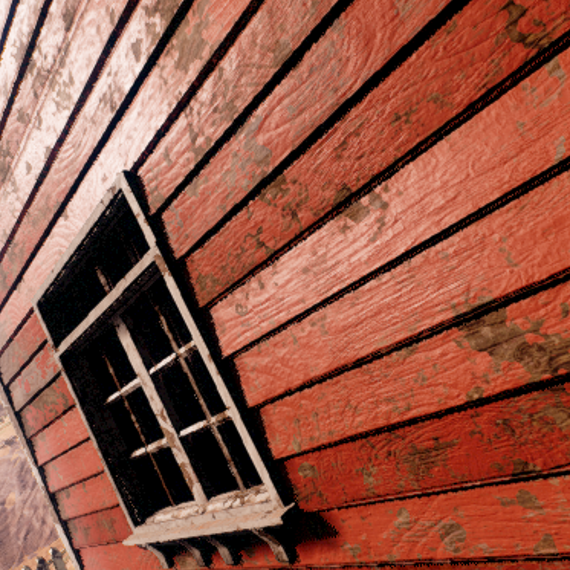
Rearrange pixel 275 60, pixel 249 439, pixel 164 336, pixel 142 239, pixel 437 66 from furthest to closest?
pixel 164 336
pixel 142 239
pixel 249 439
pixel 275 60
pixel 437 66

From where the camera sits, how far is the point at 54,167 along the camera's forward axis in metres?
2.50

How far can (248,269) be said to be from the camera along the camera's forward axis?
1710 millimetres

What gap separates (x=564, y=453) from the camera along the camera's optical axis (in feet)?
3.71

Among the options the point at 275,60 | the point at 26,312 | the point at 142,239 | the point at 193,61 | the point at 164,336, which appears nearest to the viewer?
the point at 275,60

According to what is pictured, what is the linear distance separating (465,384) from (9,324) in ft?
10.5

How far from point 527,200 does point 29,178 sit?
8.25 ft

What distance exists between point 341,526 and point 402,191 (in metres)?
1.20

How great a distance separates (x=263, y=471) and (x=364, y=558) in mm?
465

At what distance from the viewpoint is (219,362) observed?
194 centimetres

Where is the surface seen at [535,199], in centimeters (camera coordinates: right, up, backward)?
(56, 19, -104)

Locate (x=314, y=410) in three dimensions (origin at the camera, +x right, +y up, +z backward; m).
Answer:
(0.11, -0.43, -1.69)

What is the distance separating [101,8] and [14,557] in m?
15.8

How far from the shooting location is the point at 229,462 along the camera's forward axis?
2199mm

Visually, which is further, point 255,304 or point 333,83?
point 255,304

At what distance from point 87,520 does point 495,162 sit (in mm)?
3484

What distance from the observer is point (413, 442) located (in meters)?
1.44

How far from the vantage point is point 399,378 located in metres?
1.41

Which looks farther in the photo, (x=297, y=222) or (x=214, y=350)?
(x=214, y=350)

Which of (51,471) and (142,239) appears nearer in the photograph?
(142,239)

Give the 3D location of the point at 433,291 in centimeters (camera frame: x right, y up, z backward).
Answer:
(39, -1, -126)

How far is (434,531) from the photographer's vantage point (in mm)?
1463

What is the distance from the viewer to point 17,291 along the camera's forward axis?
3241 mm
